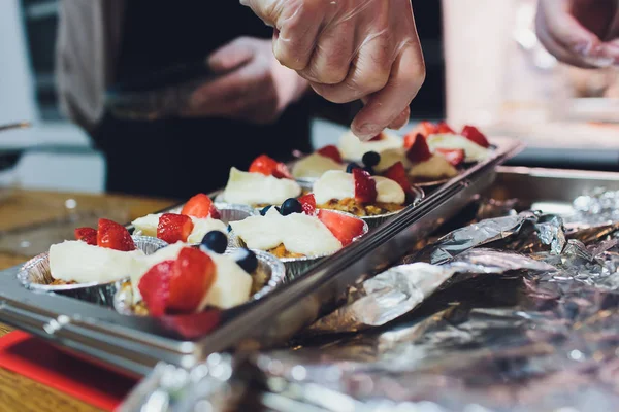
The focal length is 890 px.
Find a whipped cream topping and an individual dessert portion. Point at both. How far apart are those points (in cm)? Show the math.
Whipped cream topping: pixel (222, 285), depth ~ 40.4 cm
Individual dessert portion: pixel (298, 230), depth ~ 47.0 cm
Gap in the image plane ~ 4.1 cm
Depth gap = 47.0 - 40.4 = 6.6 cm
Distance = sqrt(gap in the image plane**2 + depth gap**2) = sqrt(4.1**2 + 6.6**2) = 7.8 cm
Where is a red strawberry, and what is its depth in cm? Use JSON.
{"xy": [190, 280], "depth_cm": 39.4}
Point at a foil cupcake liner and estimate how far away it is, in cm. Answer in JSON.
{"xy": [264, 270], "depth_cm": 43.9}
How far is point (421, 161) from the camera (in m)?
0.622
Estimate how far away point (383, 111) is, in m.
0.499
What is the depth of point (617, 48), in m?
0.639
